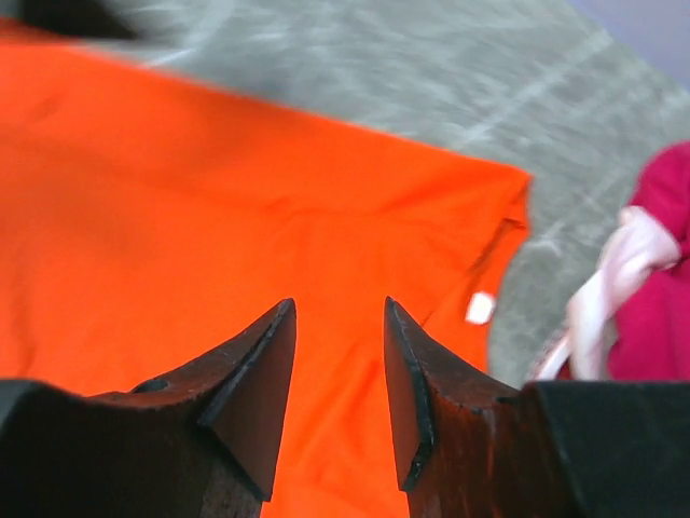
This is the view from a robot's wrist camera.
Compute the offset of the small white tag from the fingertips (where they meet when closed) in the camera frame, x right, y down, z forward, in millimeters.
(121, 25, 231)
